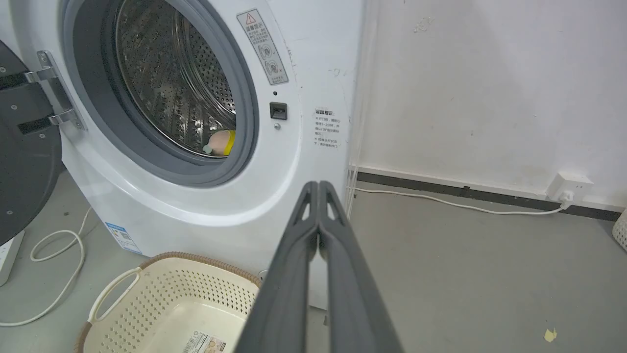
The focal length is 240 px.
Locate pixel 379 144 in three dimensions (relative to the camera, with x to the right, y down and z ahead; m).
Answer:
(0.240, -0.101, 0.856)

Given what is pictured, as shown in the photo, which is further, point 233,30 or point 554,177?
point 554,177

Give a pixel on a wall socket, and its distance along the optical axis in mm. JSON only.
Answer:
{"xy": [568, 186], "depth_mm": 741}

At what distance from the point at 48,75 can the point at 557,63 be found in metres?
1.120

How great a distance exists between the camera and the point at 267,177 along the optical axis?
38.1 centimetres

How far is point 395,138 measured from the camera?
82.8cm

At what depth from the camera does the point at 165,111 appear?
0.560 m

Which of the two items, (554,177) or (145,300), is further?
(554,177)

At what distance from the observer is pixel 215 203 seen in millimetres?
454

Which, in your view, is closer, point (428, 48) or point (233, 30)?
point (233, 30)

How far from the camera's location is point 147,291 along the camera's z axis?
50.0 cm

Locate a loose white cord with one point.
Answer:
(82, 252)

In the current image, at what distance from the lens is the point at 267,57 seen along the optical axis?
27.8 cm

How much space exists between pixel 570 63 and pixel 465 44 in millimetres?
275

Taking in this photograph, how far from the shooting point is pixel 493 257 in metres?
0.674

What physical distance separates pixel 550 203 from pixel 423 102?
56.7 centimetres

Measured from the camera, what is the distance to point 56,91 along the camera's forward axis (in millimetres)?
397

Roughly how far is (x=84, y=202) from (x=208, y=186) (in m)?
0.780

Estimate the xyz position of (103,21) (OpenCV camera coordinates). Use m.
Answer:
(-0.339, -0.244, 0.368)
